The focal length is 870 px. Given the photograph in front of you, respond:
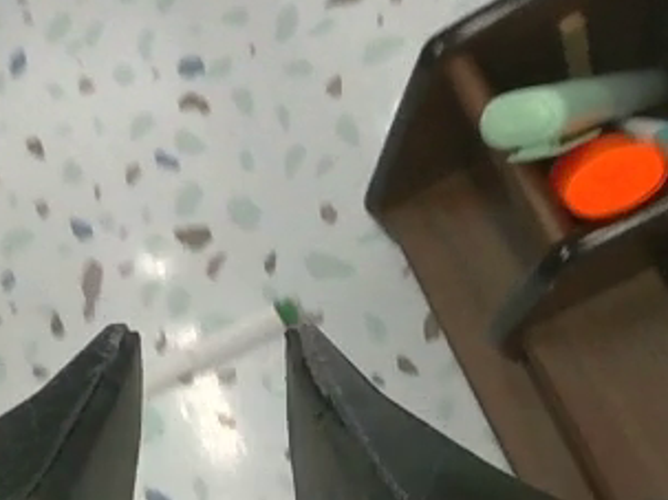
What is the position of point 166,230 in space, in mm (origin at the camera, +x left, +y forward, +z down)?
(85, 430, -10)

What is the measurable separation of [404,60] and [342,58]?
0.102ft

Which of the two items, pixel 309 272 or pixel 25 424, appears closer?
pixel 25 424

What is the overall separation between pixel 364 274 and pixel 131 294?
0.387 feet

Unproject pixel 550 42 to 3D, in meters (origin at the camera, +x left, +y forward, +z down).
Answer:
(-0.068, 0.286, -0.066)

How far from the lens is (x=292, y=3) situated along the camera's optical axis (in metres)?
0.450

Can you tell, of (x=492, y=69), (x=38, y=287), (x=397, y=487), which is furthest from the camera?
(x=38, y=287)

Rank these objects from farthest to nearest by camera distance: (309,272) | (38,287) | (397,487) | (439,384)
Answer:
(38,287), (309,272), (439,384), (397,487)

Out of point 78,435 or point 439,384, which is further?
point 439,384

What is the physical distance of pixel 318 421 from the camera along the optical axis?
10.0cm

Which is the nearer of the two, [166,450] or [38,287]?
[166,450]

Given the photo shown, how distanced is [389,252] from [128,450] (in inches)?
12.29

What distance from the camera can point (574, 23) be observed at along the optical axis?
279mm

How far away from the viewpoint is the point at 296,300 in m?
0.401

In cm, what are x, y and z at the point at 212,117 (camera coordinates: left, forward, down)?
(6.3, 44.2, -6.8)

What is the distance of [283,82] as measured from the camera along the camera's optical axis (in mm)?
438

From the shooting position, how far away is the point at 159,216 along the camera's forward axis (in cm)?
43.3

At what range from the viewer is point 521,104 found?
23.6 cm

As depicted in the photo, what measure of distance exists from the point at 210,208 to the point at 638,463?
234 millimetres

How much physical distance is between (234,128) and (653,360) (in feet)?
0.781

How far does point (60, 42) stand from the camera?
1.590 ft

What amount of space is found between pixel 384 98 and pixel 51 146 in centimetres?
18.5

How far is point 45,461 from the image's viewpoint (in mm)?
84
